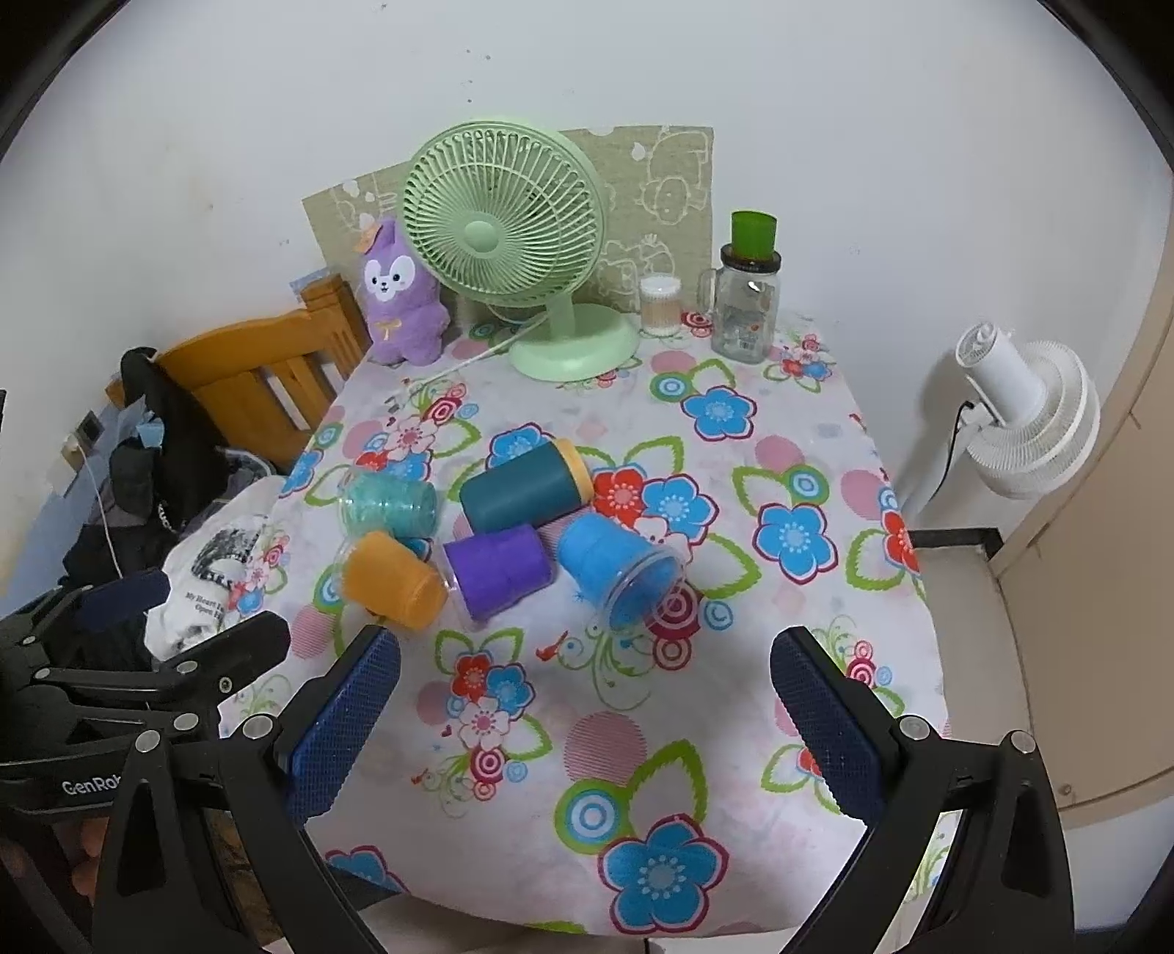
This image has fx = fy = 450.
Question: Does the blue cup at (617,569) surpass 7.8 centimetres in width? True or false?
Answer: false

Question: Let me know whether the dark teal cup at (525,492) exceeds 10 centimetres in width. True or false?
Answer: false

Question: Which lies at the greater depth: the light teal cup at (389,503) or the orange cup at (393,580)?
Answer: the light teal cup

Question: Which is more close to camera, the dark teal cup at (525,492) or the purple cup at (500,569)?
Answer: the purple cup

